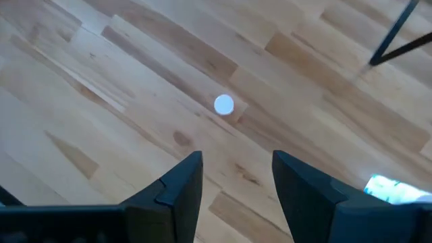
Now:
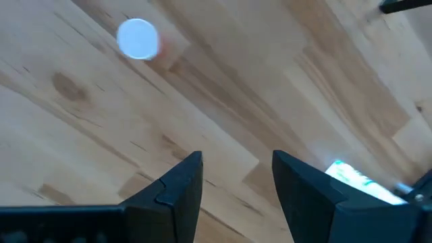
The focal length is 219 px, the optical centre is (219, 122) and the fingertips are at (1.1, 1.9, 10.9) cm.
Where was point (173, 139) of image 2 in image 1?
[243, 166]
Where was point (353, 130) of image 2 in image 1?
[379, 148]
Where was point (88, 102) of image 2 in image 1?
[191, 146]
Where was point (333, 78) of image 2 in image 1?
[349, 112]
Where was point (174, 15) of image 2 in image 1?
[238, 90]
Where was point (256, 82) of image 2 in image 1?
[293, 122]
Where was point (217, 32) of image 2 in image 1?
[263, 96]
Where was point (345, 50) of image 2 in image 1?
[353, 93]
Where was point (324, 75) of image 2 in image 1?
[341, 111]
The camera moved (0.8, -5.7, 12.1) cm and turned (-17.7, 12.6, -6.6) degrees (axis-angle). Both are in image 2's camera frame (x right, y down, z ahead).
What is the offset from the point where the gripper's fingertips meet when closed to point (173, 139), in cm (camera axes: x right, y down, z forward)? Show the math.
In image 1: (243, 166)
Lens distortion: small
Without the rotation = (243, 166) rotated by (17.7, -12.6, 6.6) degrees = (193, 97)
Disparity in y = 97 - 139 = -42 px
Pixels from centre = 97 - 122 = -25 px
Depth = (focal length * move down - pixels from centre * move ahead) / disparity = (219 * (-5.7) - (-25) * 12.1) / (-42) = (-1248.3 - (-302.5)) / (-42) = -945.8 / (-42) = 22.5 cm
Right of the camera = (x - centre x) * depth / focal length = (173 - 219) * 22.5 / 219 = -4.7 cm
Down from the camera = (y - centre y) * depth / focal length = (139 - 122) * 22.5 / 219 = 1.7 cm
Offset = (right, down, depth) - fingertips = (-4.7, 1.7, 22.5) - (1.1, 1.9, 10.9) = (-5.8, -0.2, 11.6) cm
Between the fingers? no
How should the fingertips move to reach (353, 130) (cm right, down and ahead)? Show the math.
In image 1: (379, 148)
Lens distortion: small
Without the rotation = (379, 148) rotated by (17.7, -12.6, 6.6) degrees = (315, 94)
Disparity in x = 315 - 353 = -38 px
Pixels from centre = 315 - 219 = 96 px
Depth = (focal length * move right - pixels from centre * move ahead) / disparity = (219 * 0.8 - 96 * 12.1) / (-38) = (175.2 - 1161.6) / (-38) = -986.4 / (-38) = 26.0 cm
Right of the camera = (x - centre x) * depth / focal length = (353 - 219) * 26.0 / 219 = 15.9 cm
Down from the camera = (y - centre y) * depth / focal length = (130 - 122) * 26.0 / 219 = 0.9 cm
Offset = (right, down, depth) - fingertips = (15.9, 0.9, 26.0) - (1.1, 1.9, 10.9) = (14.8, -1.0, 15.1) cm
Between the fingers? no
